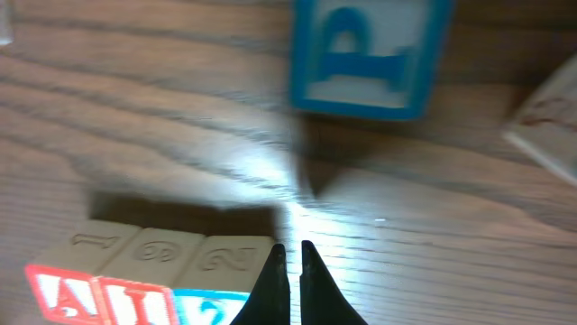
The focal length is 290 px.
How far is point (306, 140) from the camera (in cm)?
10.0
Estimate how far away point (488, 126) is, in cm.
8.8
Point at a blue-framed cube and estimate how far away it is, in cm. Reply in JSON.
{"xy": [207, 307], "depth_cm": 9.8}
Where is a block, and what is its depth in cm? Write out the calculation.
Position in the image: (370, 41)
Endpoints: (293, 60), (437, 60)
Size in the image = 437 - 293 = 144 px
True size ~ 2.9 cm
Distance = focal length * true size / size in the image = 290 * 2.9 / 144 = 5.8 cm
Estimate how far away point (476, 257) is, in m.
0.106
